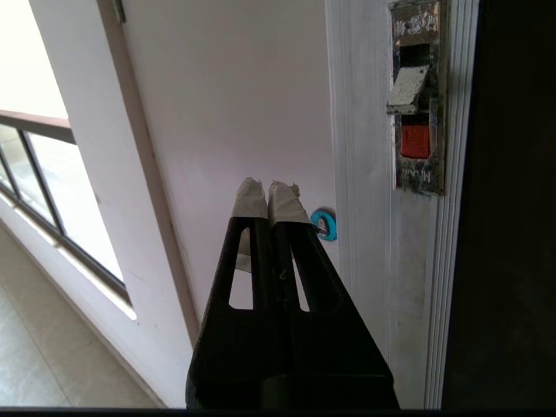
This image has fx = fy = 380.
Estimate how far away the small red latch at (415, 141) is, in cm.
17.3
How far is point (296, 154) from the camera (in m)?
0.519
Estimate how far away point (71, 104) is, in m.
1.015
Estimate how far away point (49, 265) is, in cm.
247.2
